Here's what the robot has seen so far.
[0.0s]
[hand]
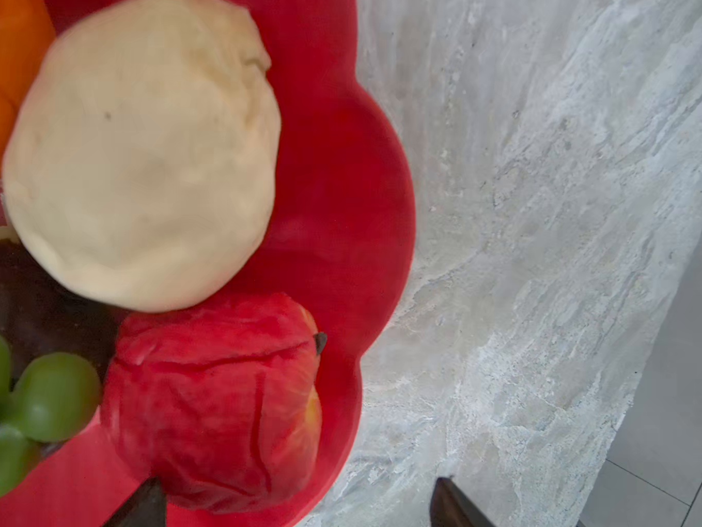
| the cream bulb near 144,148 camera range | 6.7 cm. |
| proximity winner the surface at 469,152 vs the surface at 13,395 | The surface at 13,395. |
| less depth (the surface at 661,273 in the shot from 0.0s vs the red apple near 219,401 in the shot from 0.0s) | The red apple near 219,401 in the shot from 0.0s. |
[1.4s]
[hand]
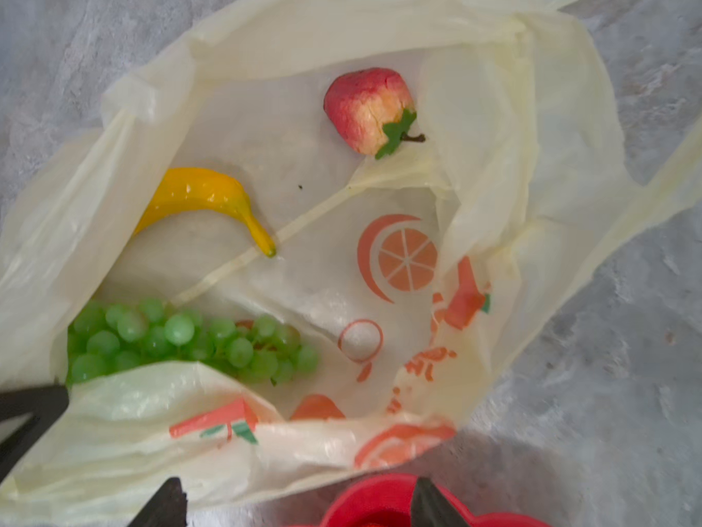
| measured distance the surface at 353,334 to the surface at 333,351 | 2.0 cm. |
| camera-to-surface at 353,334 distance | 26.5 cm. |
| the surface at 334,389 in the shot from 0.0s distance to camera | 13.2 cm. |
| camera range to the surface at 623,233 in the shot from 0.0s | 29.8 cm. |
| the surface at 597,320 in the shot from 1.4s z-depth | 28.8 cm. |
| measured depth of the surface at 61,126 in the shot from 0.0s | 6.4 cm. |
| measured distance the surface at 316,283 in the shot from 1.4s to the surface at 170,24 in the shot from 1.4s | 25.8 cm. |
